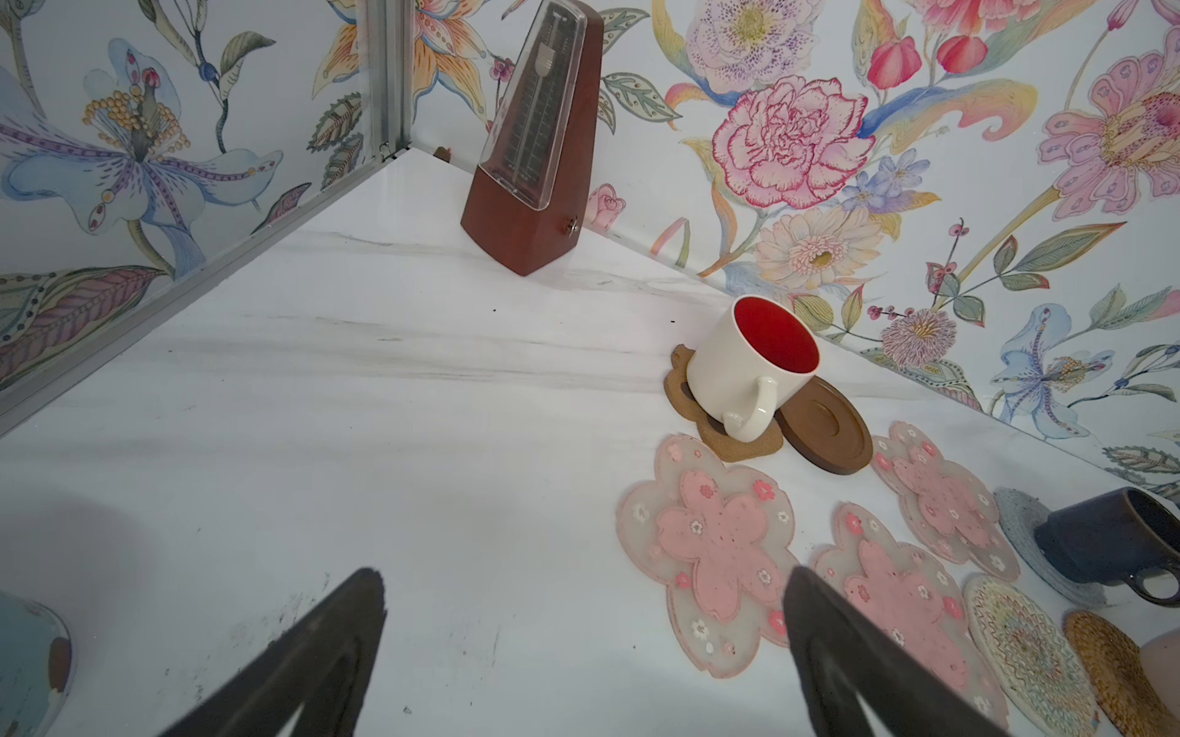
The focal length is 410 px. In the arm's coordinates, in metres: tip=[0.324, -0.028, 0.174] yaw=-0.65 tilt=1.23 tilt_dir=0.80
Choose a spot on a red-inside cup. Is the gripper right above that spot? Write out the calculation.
Red-inside cup: pixel (772, 328)
Spot straight below the gripper: (479, 691)
Gap right in the image ≈ 0.208 m
Gap up in the image ≈ 0.237 m
Image right, in the arm's axes = (cos(yaw), sin(yaw)) = (cos(-0.65), sin(-0.65)) = (0.796, -0.605)
Image up, in the arm's axes = (-sin(yaw), cos(yaw)) = (0.605, 0.796)
Move = gap right * image right + gap up * image up = 0.208 * (0.796, -0.605) + 0.237 * (0.605, 0.796) = (0.309, 0.063) m
New position = tip + move = (0.324, -0.028) + (0.309, 0.063) = (0.633, 0.035) m
Distance to move = sqrt(0.309^2 + 0.063^2) = 0.315 m
Lined up (within 0.02 m)? 0.315 >= 0.02, so no
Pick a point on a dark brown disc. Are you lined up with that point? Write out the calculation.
Dark brown disc: pixel (821, 423)
Spot straight below the gripper: (479, 691)
Gap right in the image ≈ 0.307 m
Gap up in the image ≈ 0.208 m
Image right, in the arm's axes = (cos(yaw), sin(yaw)) = (cos(-0.65), sin(-0.65)) = (0.796, -0.605)
Image up, in the arm's axes = (-sin(yaw), cos(yaw)) = (0.605, 0.796)
Move = gap right * image right + gap up * image up = 0.307 * (0.796, -0.605) + 0.208 * (0.605, 0.796) = (0.370, -0.020) m
New position = tip + move = (0.324, -0.028) + (0.370, -0.020) = (0.694, -0.048) m
Distance to move = sqrt(0.370^2 + (-0.020)^2) = 0.371 m
Lined up (within 0.02 m)? 0.371 >= 0.02, so no
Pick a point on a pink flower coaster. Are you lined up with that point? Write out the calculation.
Pink flower coaster: pixel (707, 523)
Spot straight below the gripper: (479, 691)
Gap right in the image ≈ 0.153 m
Gap up in the image ≈ 0.098 m
Image right, in the arm's axes = (cos(yaw), sin(yaw)) = (cos(-0.65), sin(-0.65)) = (0.796, -0.605)
Image up, in the arm's axes = (-sin(yaw), cos(yaw)) = (0.605, 0.796)
Move = gap right * image right + gap up * image up = 0.153 * (0.796, -0.605) + 0.098 * (0.605, 0.796) = (0.181, -0.015) m
New position = tip + move = (0.324, -0.028) + (0.181, -0.015) = (0.505, -0.043) m
Distance to move = sqrt(0.181^2 + (-0.015)^2) = 0.182 m
Lined up (within 0.02 m)? 0.182 >= 0.02, so no
